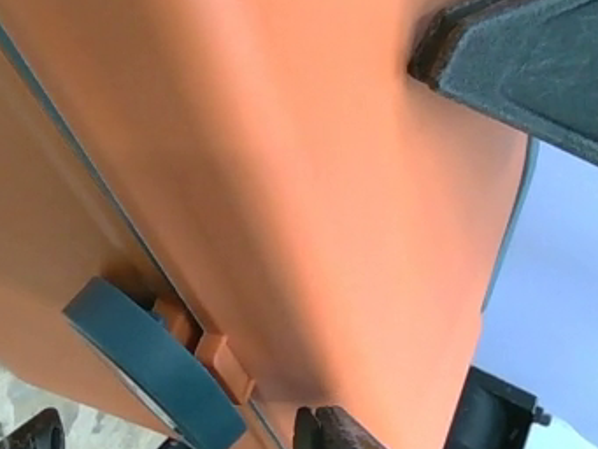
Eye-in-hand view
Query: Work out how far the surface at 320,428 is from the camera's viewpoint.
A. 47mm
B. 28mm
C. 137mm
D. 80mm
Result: C
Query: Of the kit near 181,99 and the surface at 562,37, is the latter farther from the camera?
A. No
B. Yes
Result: B
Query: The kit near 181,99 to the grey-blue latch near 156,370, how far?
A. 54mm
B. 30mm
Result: A
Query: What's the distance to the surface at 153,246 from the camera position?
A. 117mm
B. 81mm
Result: A
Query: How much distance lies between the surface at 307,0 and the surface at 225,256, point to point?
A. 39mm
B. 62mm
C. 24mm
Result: A
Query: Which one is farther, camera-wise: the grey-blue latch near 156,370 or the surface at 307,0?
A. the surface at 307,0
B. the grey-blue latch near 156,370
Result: B
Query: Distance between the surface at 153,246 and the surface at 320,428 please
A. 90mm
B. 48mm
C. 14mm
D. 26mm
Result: B
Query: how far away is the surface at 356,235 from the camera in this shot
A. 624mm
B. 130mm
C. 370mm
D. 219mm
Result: B
